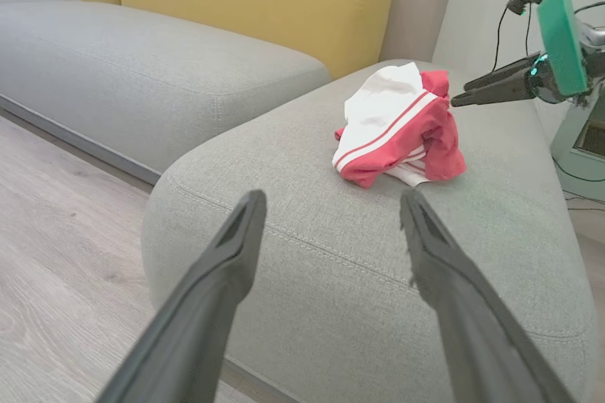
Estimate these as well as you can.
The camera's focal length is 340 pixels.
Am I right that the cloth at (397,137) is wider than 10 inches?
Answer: no
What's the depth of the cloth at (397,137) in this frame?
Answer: about 0.392 meters
